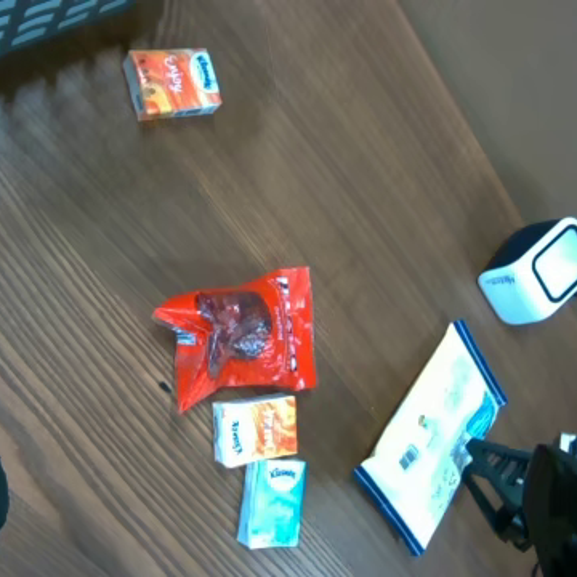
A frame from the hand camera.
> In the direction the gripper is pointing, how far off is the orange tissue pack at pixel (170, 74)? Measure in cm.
40.0
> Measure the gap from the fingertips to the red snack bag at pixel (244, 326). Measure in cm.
33.1
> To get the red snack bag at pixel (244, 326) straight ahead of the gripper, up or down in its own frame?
down
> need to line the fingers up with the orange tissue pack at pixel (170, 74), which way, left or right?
left
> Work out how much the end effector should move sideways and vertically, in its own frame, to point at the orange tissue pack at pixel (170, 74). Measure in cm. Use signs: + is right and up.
-8.0, 4.3
